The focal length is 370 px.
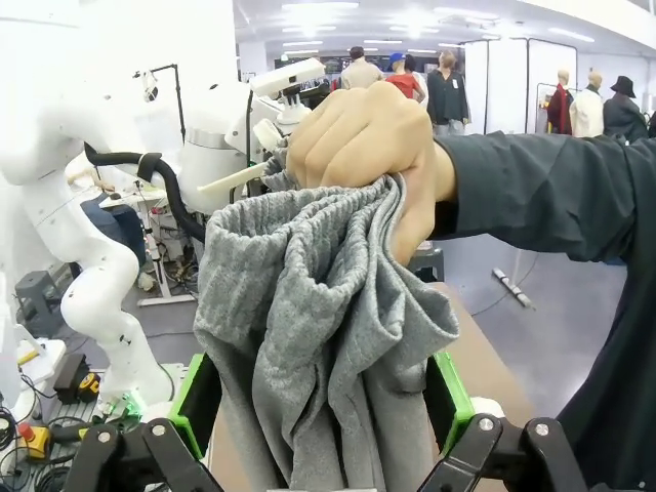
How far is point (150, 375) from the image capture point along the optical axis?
0.784 meters

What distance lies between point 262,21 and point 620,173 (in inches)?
233.22

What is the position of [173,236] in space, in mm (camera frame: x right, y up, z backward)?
(-1149, 152, -2612)

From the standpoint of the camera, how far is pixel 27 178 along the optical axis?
1.862 ft

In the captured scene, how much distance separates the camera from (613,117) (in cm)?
247.8

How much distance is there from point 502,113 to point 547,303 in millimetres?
3816

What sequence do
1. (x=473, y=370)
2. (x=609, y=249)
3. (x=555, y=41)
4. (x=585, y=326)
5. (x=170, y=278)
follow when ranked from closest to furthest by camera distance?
(x=609, y=249), (x=473, y=370), (x=585, y=326), (x=170, y=278), (x=555, y=41)

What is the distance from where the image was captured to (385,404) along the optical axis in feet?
0.411

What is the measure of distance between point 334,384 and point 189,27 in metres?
4.172

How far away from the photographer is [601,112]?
260.8 cm

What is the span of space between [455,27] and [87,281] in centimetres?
649.9

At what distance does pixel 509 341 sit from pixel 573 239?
6.345ft

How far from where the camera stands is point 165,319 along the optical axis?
7.927 feet

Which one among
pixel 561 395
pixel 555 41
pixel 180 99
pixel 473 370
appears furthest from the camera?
pixel 555 41

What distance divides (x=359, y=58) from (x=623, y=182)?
4.087m

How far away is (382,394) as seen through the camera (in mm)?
125

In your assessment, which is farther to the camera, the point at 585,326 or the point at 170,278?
the point at 170,278

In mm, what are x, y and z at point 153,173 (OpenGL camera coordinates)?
(-292, 138, -565)

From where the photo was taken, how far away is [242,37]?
17.472 ft

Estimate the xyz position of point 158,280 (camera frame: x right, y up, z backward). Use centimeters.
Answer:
(-120.8, -16.8, -246.5)

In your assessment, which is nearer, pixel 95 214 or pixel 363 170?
pixel 363 170

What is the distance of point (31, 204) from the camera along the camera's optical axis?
2.004 ft
